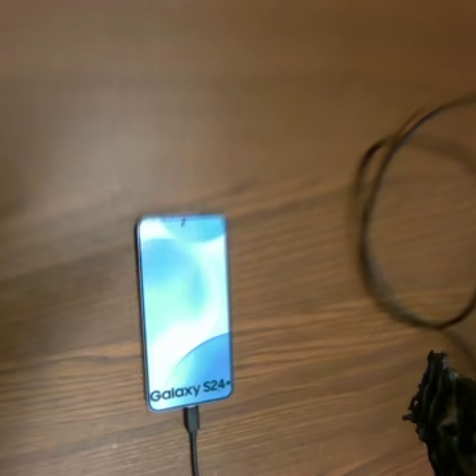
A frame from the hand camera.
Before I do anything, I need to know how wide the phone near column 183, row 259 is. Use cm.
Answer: 7.3
